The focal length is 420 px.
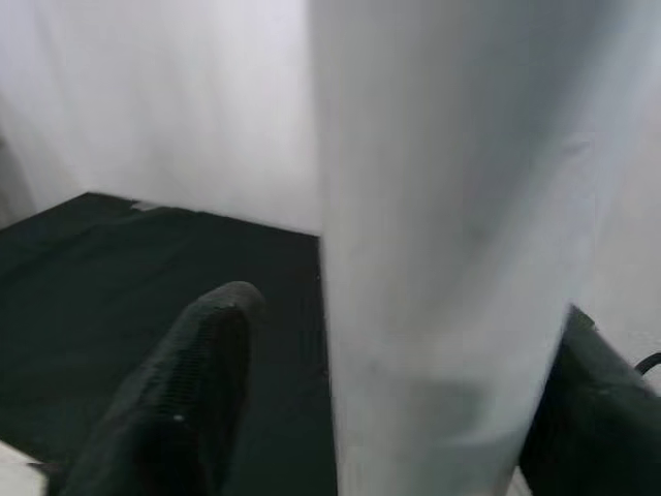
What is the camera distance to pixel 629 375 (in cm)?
6.2

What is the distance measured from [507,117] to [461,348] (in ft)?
0.097

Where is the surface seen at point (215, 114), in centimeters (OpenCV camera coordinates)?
(-21.6, -24.1, 76.6)

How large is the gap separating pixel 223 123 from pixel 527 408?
30.73 inches

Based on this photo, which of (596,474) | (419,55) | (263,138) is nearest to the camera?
(419,55)

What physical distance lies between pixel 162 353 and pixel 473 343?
49 mm

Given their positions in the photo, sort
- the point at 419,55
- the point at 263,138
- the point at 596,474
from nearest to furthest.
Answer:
the point at 419,55
the point at 596,474
the point at 263,138

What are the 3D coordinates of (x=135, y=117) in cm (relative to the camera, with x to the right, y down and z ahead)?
(-39.2, -25.6, 83.0)

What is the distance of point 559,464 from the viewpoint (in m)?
0.065

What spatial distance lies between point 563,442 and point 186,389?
0.059m

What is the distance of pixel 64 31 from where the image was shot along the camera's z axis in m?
0.788

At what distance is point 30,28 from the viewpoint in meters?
0.808

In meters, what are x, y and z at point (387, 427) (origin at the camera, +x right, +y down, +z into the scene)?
(0.008, 0.028, 0.064)

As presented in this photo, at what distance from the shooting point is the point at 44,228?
86.1 cm

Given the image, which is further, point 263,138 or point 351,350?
point 263,138

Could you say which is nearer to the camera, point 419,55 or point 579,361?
point 419,55

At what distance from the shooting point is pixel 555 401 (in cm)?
6.6

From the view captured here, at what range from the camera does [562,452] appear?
6.5cm

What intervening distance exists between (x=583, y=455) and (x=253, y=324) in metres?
0.063

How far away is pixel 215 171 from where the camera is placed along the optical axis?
2.724ft

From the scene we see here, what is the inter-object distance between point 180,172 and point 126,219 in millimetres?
143

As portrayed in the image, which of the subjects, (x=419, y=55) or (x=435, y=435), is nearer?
(x=419, y=55)

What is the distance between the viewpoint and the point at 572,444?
64 millimetres
